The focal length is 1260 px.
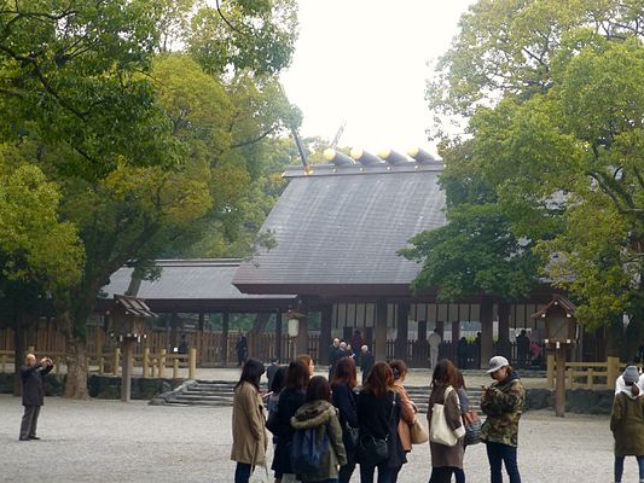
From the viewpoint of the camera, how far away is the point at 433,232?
3523 cm

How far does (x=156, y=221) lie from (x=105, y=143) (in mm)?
15397

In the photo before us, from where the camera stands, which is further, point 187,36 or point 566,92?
point 187,36

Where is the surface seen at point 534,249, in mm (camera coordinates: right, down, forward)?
(4731, 175, 27915)

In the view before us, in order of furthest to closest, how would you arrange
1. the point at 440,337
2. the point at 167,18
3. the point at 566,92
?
the point at 440,337 → the point at 167,18 → the point at 566,92

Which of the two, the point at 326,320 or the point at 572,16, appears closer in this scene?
the point at 572,16

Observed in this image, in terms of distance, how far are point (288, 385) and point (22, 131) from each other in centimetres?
2089

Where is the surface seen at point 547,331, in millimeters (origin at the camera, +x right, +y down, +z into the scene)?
(4942, 1969, 27445)

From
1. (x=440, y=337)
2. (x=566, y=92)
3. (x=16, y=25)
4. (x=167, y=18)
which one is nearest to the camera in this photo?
(x=16, y=25)

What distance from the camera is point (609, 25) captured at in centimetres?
2963

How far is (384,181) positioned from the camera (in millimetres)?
44515

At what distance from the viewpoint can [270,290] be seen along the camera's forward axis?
1566 inches

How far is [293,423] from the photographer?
402 inches

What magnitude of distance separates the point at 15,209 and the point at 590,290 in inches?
473

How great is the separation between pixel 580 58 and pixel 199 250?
3056 cm

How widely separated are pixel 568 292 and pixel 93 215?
13167 mm

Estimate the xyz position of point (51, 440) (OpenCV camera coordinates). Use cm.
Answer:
(-422, 310, 1963)

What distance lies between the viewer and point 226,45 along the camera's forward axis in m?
17.7

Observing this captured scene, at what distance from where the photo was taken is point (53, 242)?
27862 mm

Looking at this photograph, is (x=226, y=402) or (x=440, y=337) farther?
(x=440, y=337)

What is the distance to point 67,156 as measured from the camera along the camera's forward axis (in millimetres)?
15839

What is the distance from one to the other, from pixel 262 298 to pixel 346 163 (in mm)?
6575

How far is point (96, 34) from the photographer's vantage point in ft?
49.9
